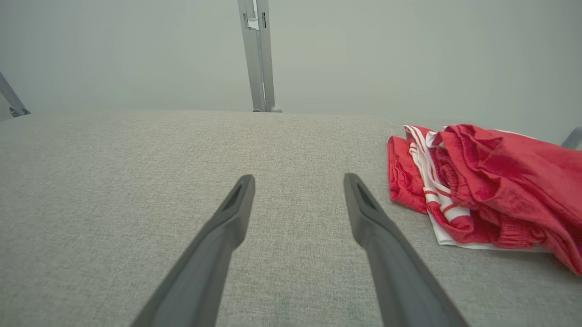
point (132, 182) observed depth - 0.254 m
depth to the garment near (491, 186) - 0.171 m
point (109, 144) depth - 0.325 m
